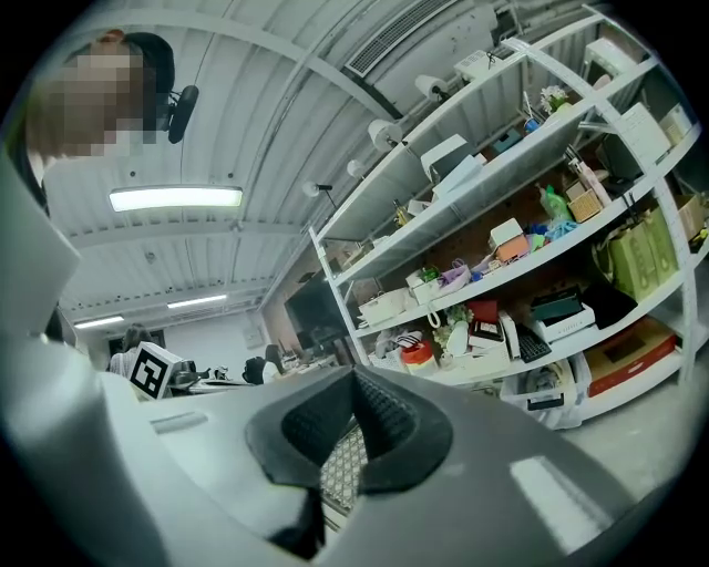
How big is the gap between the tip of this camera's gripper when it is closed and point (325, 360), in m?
2.262

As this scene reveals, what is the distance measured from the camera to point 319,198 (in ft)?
7.424

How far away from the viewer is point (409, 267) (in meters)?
1.511

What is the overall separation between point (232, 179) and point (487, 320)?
2.495 metres

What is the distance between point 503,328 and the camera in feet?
2.144

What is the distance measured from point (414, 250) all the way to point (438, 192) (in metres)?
0.706

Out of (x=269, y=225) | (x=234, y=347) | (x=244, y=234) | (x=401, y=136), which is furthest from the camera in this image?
(x=234, y=347)

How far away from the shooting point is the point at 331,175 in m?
1.945

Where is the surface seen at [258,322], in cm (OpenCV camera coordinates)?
(-281.5, 115.8, 450.0)

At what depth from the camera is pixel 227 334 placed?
12.563ft

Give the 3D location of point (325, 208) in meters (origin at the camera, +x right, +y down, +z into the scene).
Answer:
(-0.362, -0.961, 2.006)

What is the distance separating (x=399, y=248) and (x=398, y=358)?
2.394ft

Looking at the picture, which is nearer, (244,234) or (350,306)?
(350,306)

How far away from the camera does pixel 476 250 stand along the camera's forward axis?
1.096 meters

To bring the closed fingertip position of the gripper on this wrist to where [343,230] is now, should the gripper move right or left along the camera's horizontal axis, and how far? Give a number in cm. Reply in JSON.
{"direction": "left", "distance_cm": 7.7}

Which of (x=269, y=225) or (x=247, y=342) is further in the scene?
(x=247, y=342)

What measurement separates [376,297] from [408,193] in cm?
90.3

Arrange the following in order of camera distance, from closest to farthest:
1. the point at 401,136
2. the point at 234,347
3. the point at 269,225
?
the point at 401,136, the point at 269,225, the point at 234,347

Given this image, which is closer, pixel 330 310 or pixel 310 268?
pixel 330 310

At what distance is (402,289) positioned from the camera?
3.606 feet

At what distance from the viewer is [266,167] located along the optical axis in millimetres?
1450

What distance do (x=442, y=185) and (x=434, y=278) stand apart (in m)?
0.501

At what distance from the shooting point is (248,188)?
157.9 centimetres

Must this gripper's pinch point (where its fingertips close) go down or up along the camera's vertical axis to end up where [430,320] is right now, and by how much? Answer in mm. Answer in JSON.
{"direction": "down", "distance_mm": 132}

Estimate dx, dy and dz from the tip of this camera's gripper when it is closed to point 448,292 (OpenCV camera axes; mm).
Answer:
(463, -9, 635)

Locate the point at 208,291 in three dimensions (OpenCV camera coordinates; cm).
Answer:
(-308.9, 16.9, 290.3)

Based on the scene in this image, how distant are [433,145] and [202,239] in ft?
9.317
